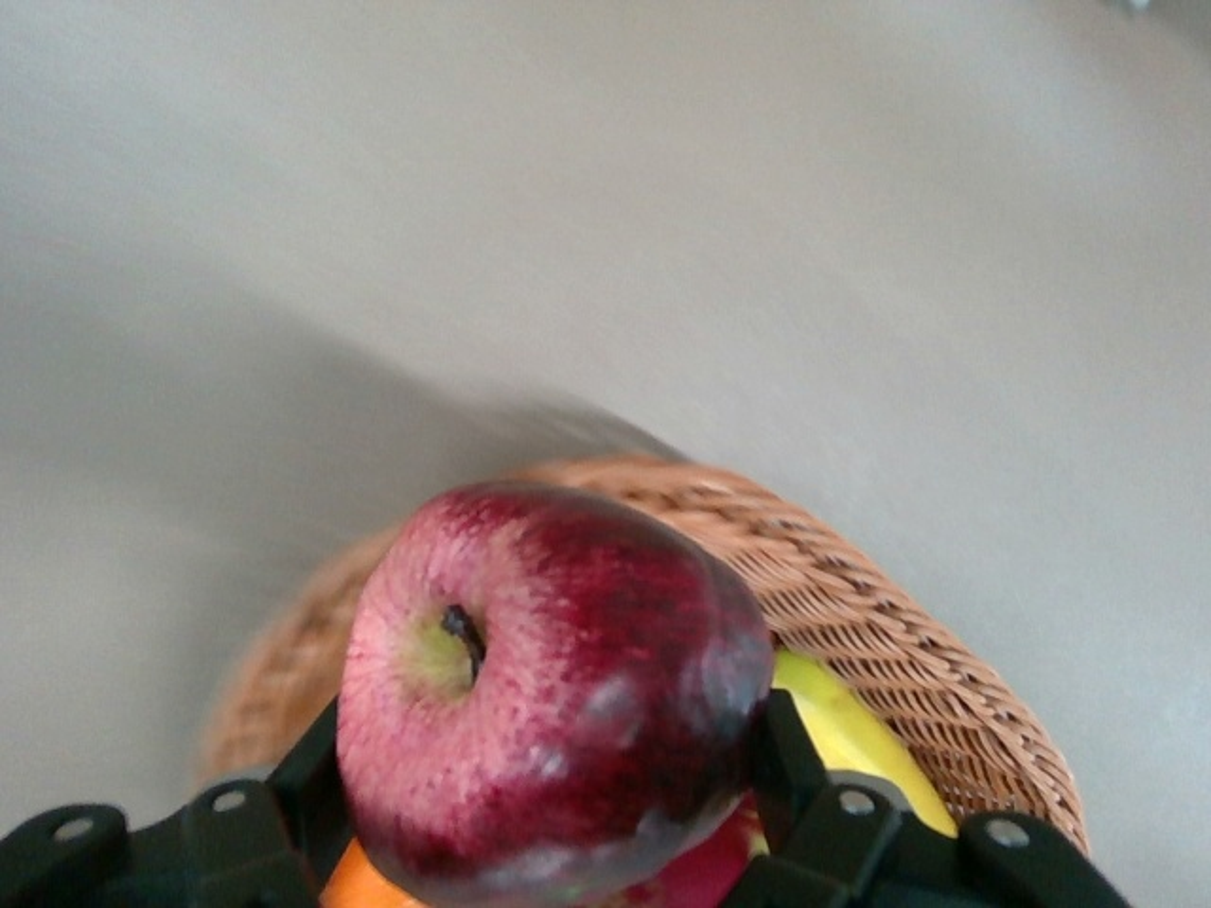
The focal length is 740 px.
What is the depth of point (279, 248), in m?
0.24
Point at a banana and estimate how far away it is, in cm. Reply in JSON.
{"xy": [852, 738], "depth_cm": 26.9}
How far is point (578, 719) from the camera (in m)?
0.10
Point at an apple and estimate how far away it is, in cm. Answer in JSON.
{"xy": [561, 666], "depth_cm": 10.6}
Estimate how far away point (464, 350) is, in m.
0.26
